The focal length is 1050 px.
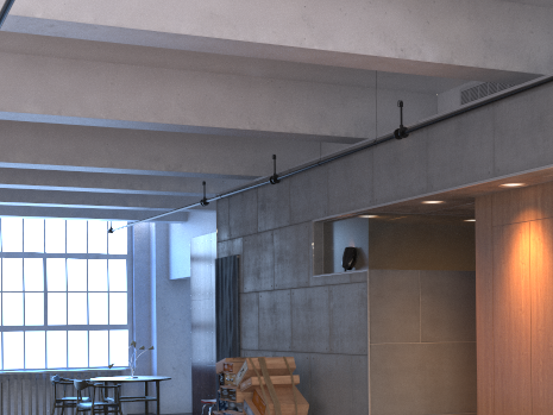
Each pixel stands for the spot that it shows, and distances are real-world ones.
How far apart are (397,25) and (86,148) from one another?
5804mm

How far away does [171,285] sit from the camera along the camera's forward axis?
779 inches

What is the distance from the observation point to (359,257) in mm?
10284

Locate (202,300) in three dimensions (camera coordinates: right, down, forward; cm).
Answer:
(-124, 156, 1775)

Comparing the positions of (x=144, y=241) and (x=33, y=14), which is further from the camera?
(x=144, y=241)

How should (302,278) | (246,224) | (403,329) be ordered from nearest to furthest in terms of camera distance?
1. (403,329)
2. (302,278)
3. (246,224)

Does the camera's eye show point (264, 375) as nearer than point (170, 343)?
Yes

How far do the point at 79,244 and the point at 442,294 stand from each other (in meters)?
10.9

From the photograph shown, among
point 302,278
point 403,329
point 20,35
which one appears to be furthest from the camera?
point 302,278

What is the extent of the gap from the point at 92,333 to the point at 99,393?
1112mm

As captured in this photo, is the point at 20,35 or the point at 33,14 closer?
the point at 33,14

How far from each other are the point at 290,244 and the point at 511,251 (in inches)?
140

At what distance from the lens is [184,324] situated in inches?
780

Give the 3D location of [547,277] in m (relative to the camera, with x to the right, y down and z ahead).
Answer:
(2.11, 0.54, 8.08)

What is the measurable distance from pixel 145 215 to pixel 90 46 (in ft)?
31.3

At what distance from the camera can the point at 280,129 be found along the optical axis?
33.4 ft

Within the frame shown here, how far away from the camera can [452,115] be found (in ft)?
27.5

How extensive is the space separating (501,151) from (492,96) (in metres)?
0.44

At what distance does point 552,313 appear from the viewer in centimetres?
799

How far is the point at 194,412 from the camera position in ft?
59.1

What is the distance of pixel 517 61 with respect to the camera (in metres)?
7.80

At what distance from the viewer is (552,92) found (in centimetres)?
736

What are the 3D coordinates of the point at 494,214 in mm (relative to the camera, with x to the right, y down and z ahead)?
(1830, 58, 8812)
